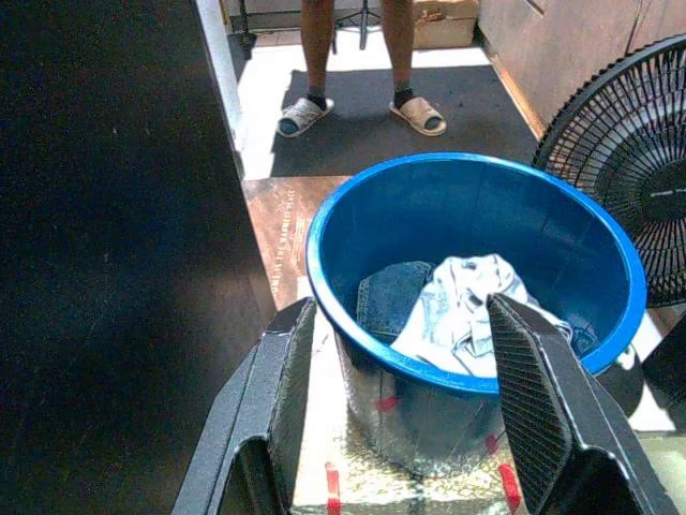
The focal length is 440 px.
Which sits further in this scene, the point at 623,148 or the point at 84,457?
the point at 623,148

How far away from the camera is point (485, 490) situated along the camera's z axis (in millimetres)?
536

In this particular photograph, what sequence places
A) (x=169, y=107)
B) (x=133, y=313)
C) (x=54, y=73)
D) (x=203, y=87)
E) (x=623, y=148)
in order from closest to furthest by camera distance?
(x=54, y=73)
(x=133, y=313)
(x=169, y=107)
(x=203, y=87)
(x=623, y=148)

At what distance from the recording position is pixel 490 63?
1830 millimetres

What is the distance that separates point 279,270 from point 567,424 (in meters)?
1.047

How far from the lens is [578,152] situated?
0.525 meters

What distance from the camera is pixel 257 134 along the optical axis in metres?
1.543

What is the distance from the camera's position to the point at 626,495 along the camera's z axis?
0.060m

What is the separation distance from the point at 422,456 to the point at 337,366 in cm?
21.2

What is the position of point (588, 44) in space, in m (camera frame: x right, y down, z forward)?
(0.613, -0.543, 1.123)

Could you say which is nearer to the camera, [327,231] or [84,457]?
[84,457]

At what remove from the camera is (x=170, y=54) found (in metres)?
0.329

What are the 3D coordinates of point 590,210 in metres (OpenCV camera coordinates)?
(0.249, -0.049, 0.455)

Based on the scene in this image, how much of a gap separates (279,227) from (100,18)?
971 millimetres

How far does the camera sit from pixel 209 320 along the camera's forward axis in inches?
15.68

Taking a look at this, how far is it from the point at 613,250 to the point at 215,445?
1.493 feet

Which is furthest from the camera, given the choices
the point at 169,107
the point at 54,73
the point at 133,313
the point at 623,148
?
the point at 623,148

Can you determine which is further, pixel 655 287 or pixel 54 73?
pixel 655 287

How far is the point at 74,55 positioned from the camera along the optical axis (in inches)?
8.26

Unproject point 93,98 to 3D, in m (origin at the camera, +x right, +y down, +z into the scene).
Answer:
(-0.130, -0.082, 0.225)

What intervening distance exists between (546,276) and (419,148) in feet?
3.200

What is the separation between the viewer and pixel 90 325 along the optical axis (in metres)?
0.217
